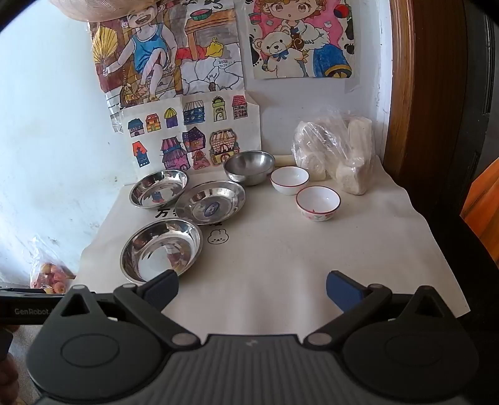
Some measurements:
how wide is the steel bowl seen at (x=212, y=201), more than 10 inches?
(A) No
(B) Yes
A
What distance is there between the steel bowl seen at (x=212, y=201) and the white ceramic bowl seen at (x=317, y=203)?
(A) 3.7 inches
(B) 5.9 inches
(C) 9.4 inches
C
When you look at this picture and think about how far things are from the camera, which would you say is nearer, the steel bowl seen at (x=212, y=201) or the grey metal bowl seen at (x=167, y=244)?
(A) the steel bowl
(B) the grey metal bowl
B
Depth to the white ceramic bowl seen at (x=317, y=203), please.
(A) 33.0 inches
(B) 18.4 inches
B
